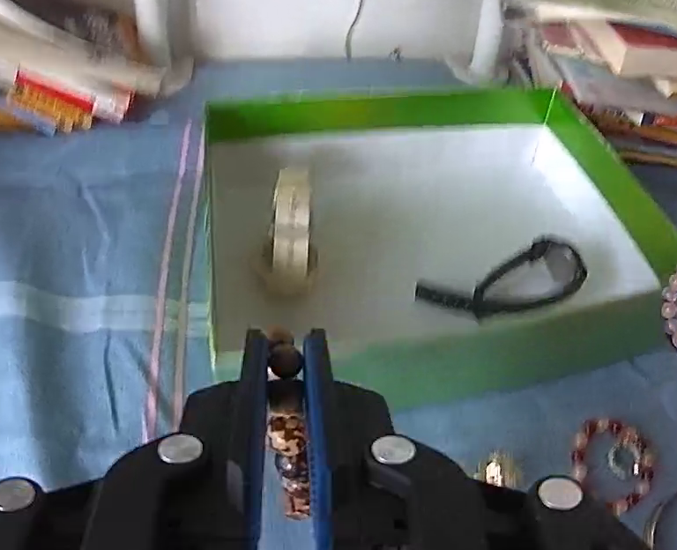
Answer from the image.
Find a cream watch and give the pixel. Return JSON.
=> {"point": [291, 230]}
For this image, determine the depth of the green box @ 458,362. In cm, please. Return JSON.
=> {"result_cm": 25.5}
